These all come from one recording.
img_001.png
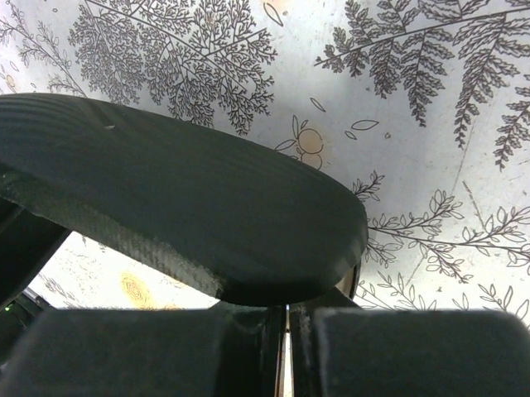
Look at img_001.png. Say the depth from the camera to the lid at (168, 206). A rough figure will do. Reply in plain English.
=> The camera is 10 cm from the lid at (168, 206).
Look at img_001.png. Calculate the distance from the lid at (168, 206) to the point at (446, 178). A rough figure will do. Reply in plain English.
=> About 8 cm, straight-line.
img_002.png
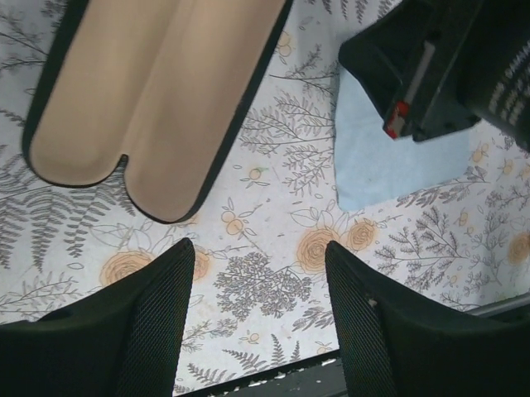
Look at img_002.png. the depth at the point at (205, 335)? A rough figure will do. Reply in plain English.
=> It's about 28 cm away.
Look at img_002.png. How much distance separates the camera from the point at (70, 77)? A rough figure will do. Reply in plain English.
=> Around 16 cm.
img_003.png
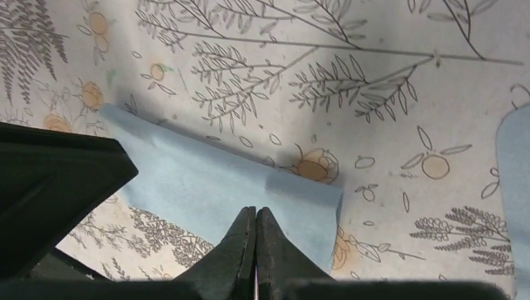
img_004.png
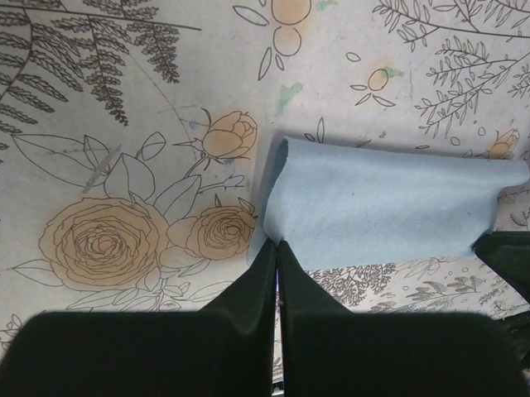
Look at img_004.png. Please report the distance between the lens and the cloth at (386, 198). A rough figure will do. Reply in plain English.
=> 16 cm, roughly.
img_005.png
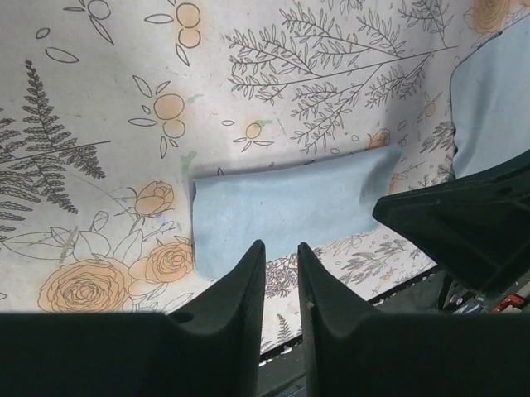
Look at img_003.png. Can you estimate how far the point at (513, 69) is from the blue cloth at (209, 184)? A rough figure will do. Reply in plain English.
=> approx 14 cm
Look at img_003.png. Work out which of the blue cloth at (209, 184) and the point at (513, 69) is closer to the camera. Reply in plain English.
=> It looks like the point at (513, 69) is nearer.
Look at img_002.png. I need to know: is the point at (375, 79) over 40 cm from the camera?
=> No.
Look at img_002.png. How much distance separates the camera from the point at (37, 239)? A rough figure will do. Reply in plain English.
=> Close to 22 cm.
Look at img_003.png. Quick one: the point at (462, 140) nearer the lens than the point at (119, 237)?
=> Yes.
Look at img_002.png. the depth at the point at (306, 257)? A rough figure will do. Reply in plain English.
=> Depth: 29 cm.
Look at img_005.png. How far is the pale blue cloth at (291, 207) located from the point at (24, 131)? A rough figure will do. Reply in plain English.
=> Straight line: 13 cm.
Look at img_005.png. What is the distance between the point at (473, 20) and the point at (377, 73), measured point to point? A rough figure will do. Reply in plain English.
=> Around 8 cm.
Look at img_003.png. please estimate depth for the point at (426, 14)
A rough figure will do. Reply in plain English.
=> Close to 12 cm.
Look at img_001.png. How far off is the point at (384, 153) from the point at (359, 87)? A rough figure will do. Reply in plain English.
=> Roughly 2 cm.
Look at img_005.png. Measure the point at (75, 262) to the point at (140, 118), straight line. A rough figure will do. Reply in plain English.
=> Somewhere around 7 cm.
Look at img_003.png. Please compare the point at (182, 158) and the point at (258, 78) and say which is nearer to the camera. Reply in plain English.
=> the point at (258, 78)
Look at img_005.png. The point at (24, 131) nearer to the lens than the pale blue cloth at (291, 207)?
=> Yes.
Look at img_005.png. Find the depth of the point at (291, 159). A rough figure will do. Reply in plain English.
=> Maybe 20 cm.
